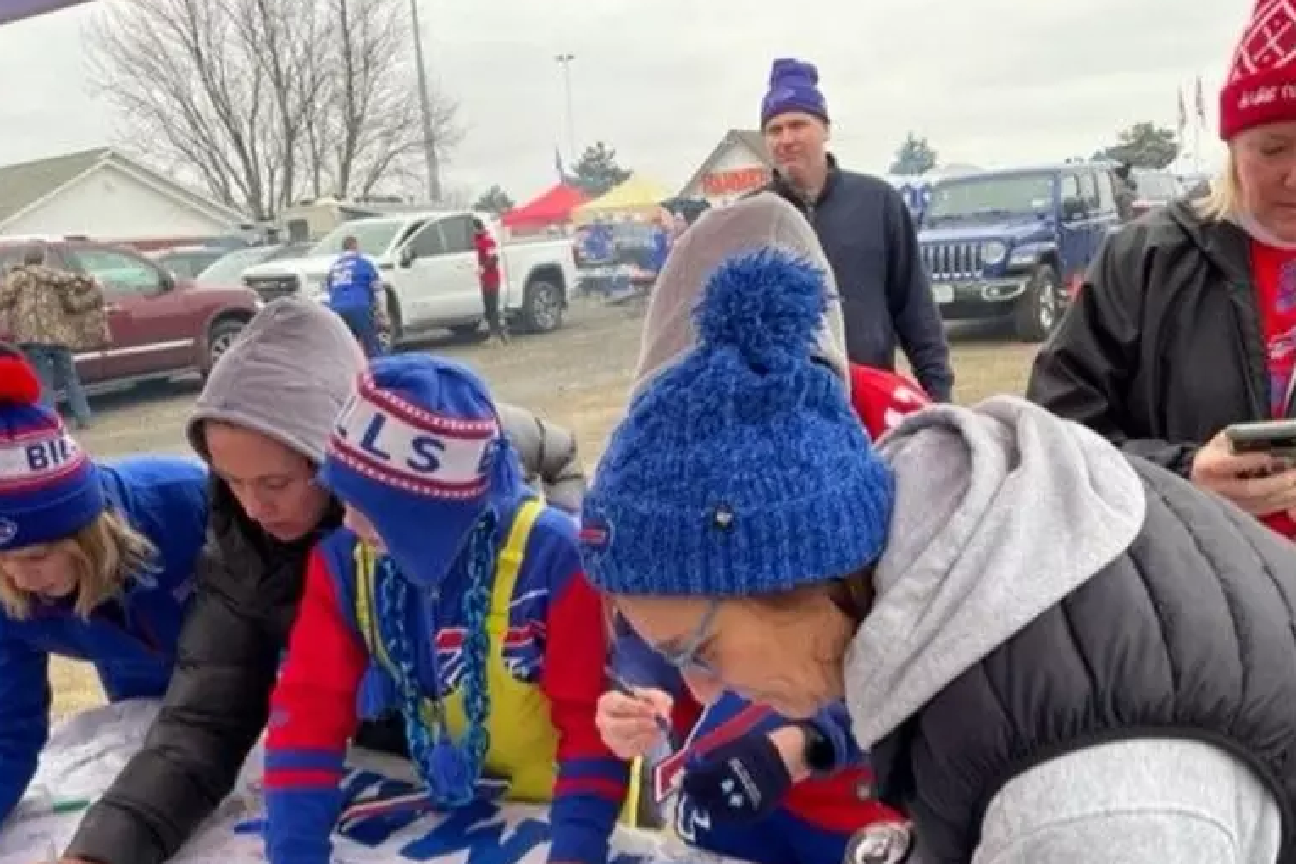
1. 0.2 m: is the blue knit hat with pom located at <739, 454> wider than that? True or false?
true
2. Let me know whether the blue glove located at <737, 781> exceeds 0.06 m in width. True or false?
true
3. Estimate how far the eyeglasses located at <675, 649> lies from the blue knit hat with pom located at <739, 454> in the physical scene.
Roughly 0.19 m.
4. Estimate how far from the lens the eyeglasses located at <675, 649> is.
Depth: 1.63 m.
